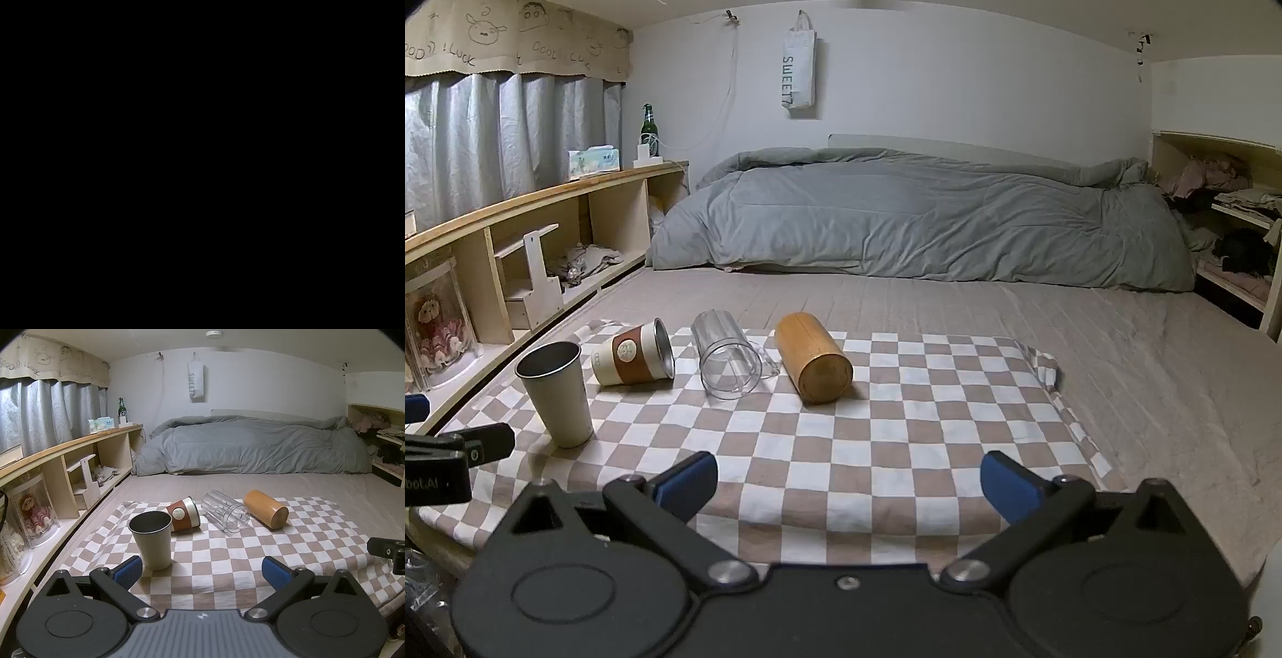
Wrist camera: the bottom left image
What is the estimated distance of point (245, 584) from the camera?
338mm

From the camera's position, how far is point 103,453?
1.17 m

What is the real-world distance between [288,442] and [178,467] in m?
0.81

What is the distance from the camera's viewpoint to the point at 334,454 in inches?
45.14

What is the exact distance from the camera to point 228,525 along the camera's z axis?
0.51 metres

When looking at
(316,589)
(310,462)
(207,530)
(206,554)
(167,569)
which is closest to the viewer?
(316,589)

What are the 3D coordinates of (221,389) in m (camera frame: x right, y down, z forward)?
(0.162, -1.000, 1.282)

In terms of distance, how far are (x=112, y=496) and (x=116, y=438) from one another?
0.53 metres

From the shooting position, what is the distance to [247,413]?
136.8 centimetres

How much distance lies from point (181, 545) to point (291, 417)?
1524 millimetres

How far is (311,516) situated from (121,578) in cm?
58.1

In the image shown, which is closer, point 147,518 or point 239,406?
point 147,518

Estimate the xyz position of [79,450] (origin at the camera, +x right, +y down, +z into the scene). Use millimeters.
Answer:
(-698, -360, 870)

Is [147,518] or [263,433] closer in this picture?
[147,518]

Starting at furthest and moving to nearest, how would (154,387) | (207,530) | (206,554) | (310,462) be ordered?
(154,387), (310,462), (207,530), (206,554)

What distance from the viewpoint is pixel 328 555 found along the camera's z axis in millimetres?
372

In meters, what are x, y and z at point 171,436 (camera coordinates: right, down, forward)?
(-0.204, -0.509, 1.177)

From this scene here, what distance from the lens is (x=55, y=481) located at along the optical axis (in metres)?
0.53

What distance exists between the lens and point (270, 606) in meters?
0.07

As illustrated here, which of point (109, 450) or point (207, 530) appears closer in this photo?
point (207, 530)

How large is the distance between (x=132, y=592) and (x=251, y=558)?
0.26 meters

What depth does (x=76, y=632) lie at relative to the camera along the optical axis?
0.04m

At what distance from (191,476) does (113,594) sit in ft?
3.63
